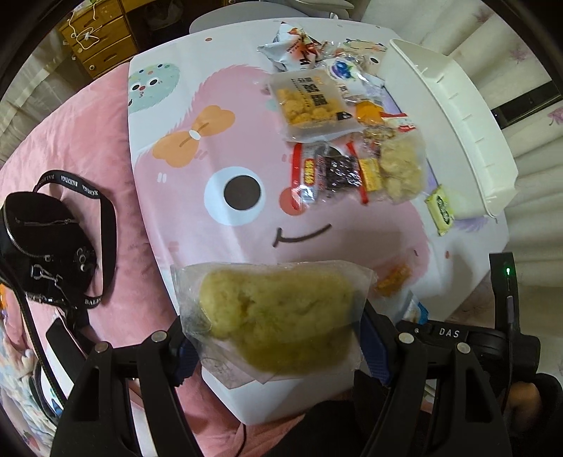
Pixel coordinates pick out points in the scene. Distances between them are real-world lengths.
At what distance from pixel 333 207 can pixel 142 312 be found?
36.9cm

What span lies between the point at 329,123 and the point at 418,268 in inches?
8.74

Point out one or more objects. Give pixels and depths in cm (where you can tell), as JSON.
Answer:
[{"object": "green packet", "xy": [439, 209], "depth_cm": 24.8}, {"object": "clear-wrapped yellow cake", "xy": [278, 316]}, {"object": "strap", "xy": [108, 234], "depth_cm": 30.2}, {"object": "pink cartoon table", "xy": [218, 148], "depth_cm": 23.6}, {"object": "white tray", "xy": [454, 115]}]

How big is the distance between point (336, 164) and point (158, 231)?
217 mm

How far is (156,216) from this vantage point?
0.726 feet

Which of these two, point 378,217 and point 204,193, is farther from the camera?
point 378,217

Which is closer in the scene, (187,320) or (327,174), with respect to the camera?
(187,320)

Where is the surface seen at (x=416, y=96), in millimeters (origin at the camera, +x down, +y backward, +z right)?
(-213, -225, 205)

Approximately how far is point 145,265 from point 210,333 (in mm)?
346

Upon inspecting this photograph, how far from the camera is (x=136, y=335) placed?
12.51 inches

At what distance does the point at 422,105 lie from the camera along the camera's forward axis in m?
0.225

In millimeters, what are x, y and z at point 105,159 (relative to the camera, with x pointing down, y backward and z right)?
(-171, -331, -378)

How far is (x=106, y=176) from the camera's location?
0.331 meters

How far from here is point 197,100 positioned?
23.8 cm

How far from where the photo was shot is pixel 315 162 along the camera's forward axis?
23.5 centimetres

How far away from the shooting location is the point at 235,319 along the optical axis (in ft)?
0.272

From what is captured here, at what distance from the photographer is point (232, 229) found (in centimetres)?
23.0
